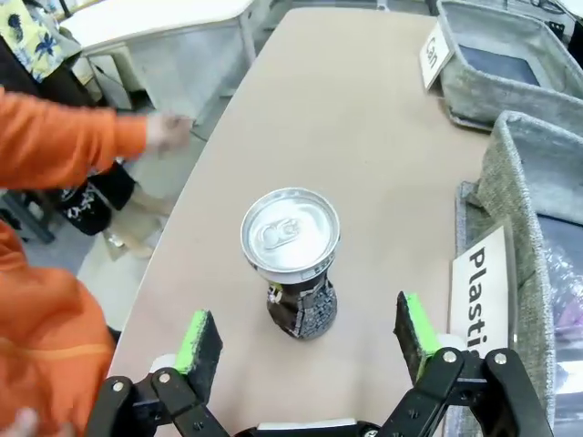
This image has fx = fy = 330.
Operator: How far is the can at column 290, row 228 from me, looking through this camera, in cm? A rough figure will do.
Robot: 17
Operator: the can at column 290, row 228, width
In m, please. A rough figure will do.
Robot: 0.04
